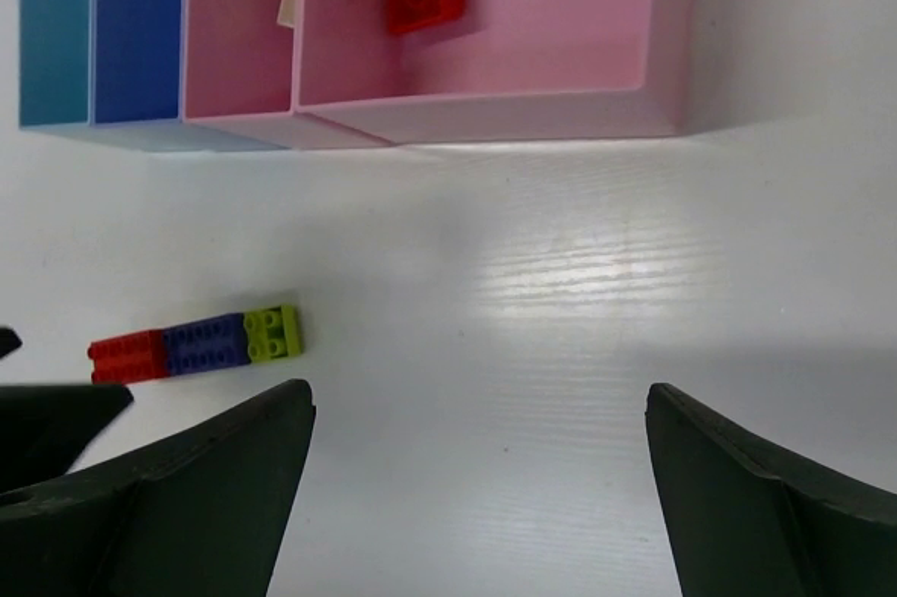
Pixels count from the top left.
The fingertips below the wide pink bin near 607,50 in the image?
Yes.
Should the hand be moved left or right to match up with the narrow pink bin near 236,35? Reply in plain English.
To bring the tool in line with the narrow pink bin near 236,35, nudge it left.
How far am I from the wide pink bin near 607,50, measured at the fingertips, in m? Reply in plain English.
From the fingertips, the distance to the wide pink bin near 607,50 comes to 0.183 m.
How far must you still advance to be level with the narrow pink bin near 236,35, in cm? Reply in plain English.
For the fingertips to be even with the narrow pink bin near 236,35, the arm must advance 22.1 cm.
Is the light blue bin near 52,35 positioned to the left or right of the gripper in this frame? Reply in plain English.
To reach the light blue bin near 52,35, the hand has to go left.
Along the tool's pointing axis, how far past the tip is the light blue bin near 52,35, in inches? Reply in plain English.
In the gripper's forward direction, the gap from the tips to the light blue bin near 52,35 measures 10.5 in.
